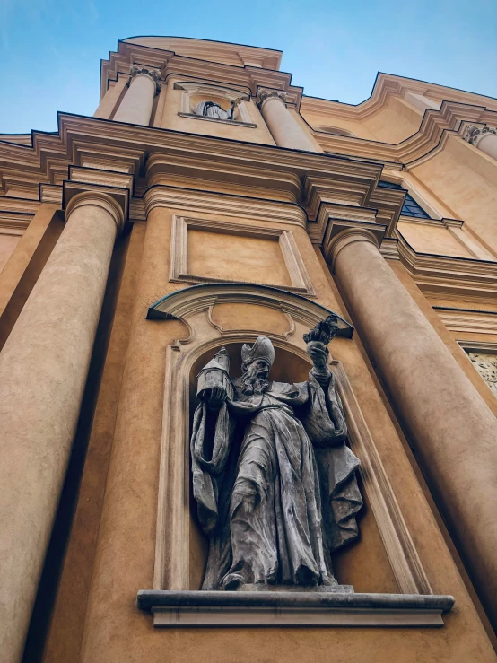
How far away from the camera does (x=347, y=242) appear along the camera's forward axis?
7.53 metres

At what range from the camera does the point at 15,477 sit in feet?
11.4

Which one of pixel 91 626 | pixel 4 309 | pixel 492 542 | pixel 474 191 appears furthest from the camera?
pixel 474 191

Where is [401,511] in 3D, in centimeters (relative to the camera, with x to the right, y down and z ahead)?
(111, 131, 411)

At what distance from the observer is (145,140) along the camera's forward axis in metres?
8.43

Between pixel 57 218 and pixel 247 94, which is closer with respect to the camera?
pixel 57 218

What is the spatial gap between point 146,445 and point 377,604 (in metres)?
1.87

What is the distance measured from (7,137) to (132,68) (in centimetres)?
383

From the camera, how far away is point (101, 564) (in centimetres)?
344

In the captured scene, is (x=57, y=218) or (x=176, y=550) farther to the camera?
(x=57, y=218)

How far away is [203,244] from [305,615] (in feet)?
15.8

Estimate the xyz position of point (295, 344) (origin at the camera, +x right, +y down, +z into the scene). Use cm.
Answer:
(47, 12, 561)

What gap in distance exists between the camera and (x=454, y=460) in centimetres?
449

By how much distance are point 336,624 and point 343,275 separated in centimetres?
473

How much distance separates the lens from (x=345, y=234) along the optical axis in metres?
7.68

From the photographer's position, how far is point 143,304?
5.61 m

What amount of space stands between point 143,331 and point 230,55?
51.2 ft

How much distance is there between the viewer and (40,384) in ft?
13.6

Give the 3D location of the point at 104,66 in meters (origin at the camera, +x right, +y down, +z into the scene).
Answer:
(-3.61, -6.64, 14.16)

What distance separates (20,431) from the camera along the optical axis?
374 centimetres

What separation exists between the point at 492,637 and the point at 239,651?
67.3 inches

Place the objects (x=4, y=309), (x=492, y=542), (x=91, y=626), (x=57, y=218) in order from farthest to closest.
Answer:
1. (x=57, y=218)
2. (x=4, y=309)
3. (x=492, y=542)
4. (x=91, y=626)
